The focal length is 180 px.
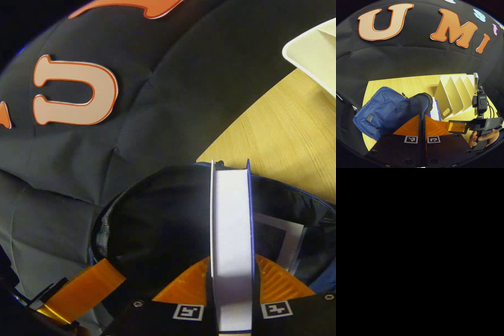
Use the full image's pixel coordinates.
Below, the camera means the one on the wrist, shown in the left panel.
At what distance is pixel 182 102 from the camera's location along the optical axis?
46.8 centimetres

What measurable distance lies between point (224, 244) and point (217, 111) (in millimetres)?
478

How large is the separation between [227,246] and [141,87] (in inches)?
17.66

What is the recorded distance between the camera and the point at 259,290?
0.228 feet

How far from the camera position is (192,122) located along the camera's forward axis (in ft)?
1.685

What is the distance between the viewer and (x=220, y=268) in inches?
3.93

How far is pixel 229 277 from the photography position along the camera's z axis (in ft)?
0.309

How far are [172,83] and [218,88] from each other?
122mm

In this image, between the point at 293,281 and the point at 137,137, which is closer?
the point at 293,281

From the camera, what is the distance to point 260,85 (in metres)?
0.398

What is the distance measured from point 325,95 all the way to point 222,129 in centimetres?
34.8

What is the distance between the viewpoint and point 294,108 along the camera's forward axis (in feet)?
1.024

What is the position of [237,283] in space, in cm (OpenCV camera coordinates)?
(4.0, 9.0, 9.0)

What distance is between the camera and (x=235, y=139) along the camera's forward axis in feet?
1.605

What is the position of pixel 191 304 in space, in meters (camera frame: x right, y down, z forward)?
(0.005, 0.081, 0.067)

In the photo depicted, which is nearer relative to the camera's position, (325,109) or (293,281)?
(293,281)

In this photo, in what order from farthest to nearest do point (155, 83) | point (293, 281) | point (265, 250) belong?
point (155, 83) → point (265, 250) → point (293, 281)

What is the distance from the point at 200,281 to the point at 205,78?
18.16 inches

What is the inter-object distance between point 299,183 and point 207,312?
302mm

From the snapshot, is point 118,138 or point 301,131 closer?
point 301,131

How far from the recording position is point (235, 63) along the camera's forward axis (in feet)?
1.130

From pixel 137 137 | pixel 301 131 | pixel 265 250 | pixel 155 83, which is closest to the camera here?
pixel 265 250

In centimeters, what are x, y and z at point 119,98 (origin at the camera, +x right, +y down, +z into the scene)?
(-14.2, -20.7, 43.2)
